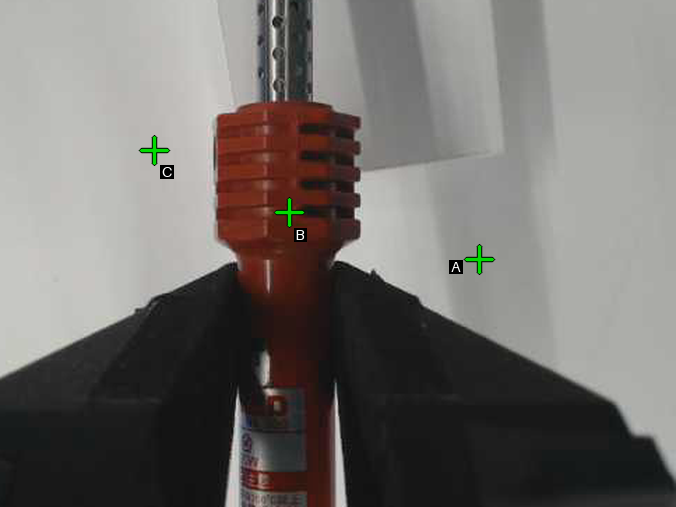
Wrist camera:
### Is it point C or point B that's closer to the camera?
Point B.

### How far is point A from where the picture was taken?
~217 millimetres.

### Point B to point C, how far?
~81 millimetres.

